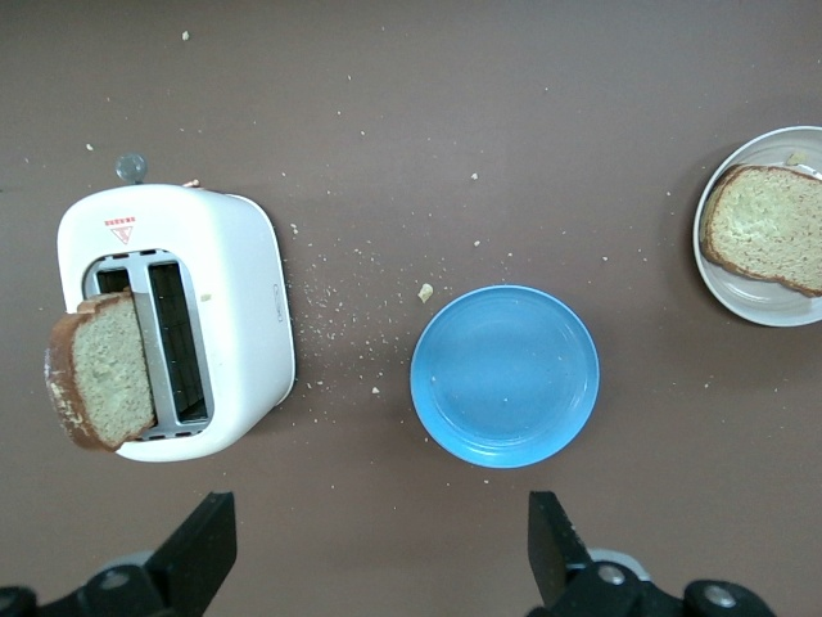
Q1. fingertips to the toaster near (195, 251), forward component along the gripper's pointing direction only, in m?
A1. about 0.221m

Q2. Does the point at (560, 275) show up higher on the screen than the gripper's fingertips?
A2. yes

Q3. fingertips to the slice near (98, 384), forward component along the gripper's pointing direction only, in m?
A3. about 0.176m

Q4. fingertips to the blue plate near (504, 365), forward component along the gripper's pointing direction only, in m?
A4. about 0.377m

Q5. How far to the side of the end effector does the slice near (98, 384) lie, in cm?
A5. left: 20.9cm

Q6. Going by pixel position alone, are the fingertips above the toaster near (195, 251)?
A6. no

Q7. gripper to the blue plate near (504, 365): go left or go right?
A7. right

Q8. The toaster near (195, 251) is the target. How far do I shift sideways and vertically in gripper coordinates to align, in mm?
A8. left: 157mm, up: 91mm

